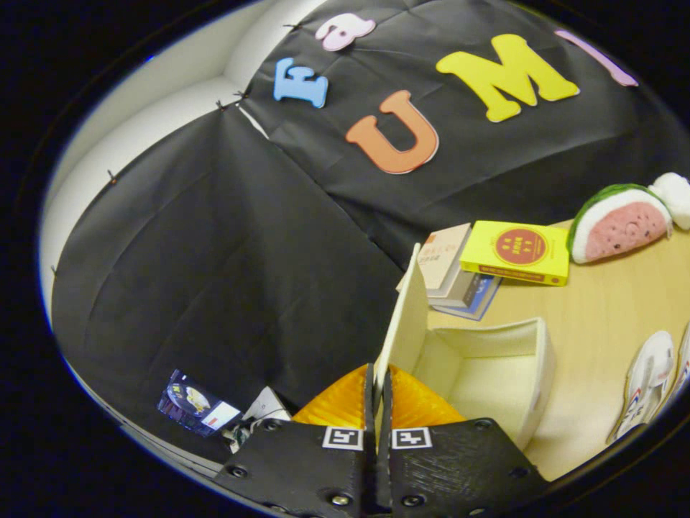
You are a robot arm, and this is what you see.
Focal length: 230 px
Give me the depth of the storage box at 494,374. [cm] 31.8
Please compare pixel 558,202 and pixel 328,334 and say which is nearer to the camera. pixel 558,202
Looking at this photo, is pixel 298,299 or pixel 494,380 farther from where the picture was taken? pixel 298,299
